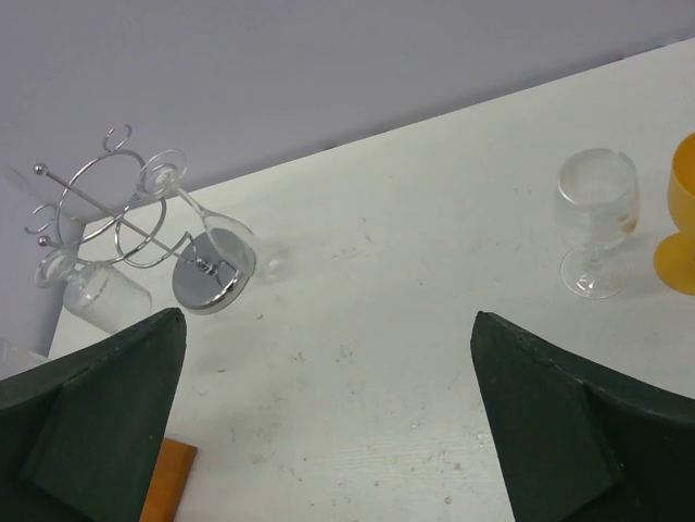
Query: From the camera, how far is point (169, 322)?
A. 0.134 m
B. 0.050 m
C. 0.082 m
D. 0.030 m
Result: A
Query: how far apart point (169, 322) and point (457, 215)
A. 0.331 m
B. 0.879 m
C. 0.539 m
D. 1.434 m
Result: C
Query: Who's farther from the camera here, point (265, 146) or point (401, 440)?
A. point (265, 146)
B. point (401, 440)
Result: A
